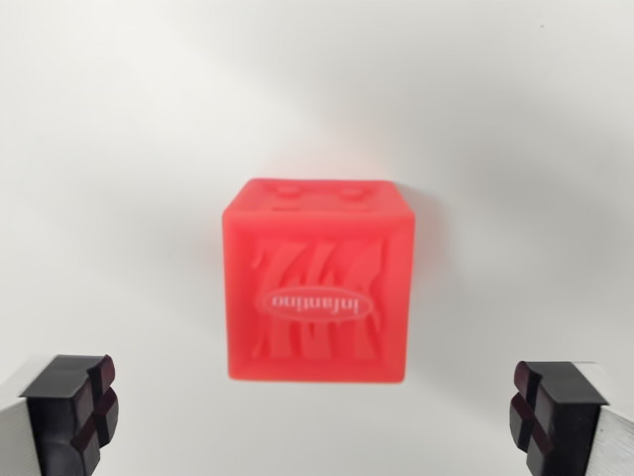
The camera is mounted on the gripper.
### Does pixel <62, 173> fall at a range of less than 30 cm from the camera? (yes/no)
yes

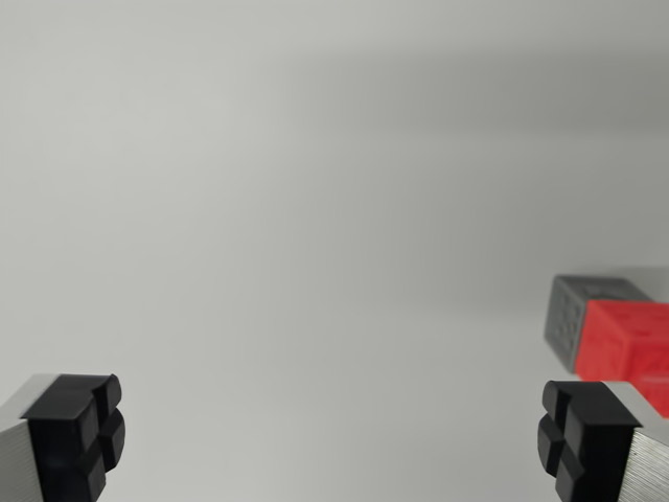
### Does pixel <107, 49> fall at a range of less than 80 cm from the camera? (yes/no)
yes

